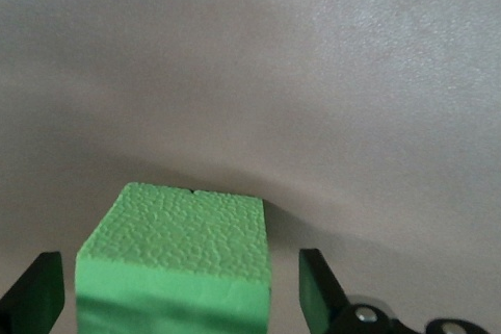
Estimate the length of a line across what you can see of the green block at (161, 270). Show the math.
True span ≈ 5.9 cm
Endpoints: (76, 270), (269, 270)
Span in pixels = 269 − 76 = 193 px
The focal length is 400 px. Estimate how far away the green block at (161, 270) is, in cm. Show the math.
Depth = focal length × true span / span in pixels = 400 × 5.9 / 193 = 12.2 cm
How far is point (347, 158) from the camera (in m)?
0.166
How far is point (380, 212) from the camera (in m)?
0.169
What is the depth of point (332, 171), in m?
0.168
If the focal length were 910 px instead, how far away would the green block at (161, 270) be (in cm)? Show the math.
Depth = focal length × true span / span in pixels = 910 × 5.9 / 193 = 27.8 cm
